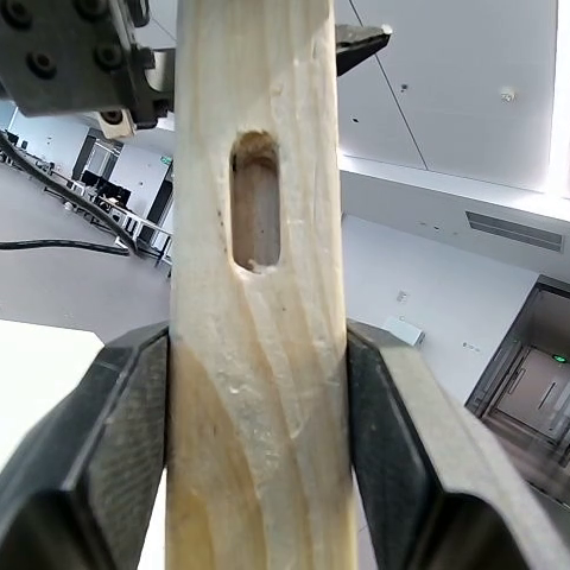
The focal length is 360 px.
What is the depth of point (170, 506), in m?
0.081
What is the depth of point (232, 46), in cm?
8.9
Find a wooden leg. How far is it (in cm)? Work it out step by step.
Position in the image: (259, 498)
Edge pixels: (172, 285), (341, 285)
Size in the image = 341 - 172 = 169 px
Physical size: about 4.0 cm
Depth = focal length * physical size / size in the image = 360 * 4.0 / 169 = 8.5 cm
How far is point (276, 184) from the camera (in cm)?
9.0
